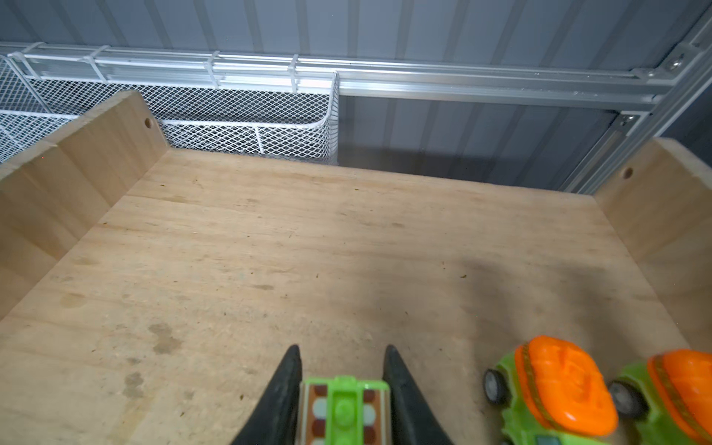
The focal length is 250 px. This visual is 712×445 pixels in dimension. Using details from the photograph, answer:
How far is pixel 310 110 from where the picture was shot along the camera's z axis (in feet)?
1.044

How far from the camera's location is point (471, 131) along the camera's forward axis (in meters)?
0.356

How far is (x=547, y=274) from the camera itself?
0.513 ft

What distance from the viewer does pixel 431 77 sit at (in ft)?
0.954

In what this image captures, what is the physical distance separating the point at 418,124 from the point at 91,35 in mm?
423

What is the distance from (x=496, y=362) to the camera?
0.125 meters

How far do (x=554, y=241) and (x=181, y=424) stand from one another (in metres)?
0.236

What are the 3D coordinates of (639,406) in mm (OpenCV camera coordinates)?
(125, 75, 106)

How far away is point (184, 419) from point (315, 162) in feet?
0.675

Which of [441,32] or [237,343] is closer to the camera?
[237,343]

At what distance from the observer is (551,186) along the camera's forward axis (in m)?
0.417

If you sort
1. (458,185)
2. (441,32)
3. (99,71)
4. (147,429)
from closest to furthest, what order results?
(147,429)
(458,185)
(441,32)
(99,71)

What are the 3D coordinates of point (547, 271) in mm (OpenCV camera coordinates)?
(129, 33, 158)

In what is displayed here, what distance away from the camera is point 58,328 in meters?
0.135

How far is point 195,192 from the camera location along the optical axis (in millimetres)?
200

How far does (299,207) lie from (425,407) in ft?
0.478

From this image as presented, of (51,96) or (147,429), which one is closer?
(147,429)
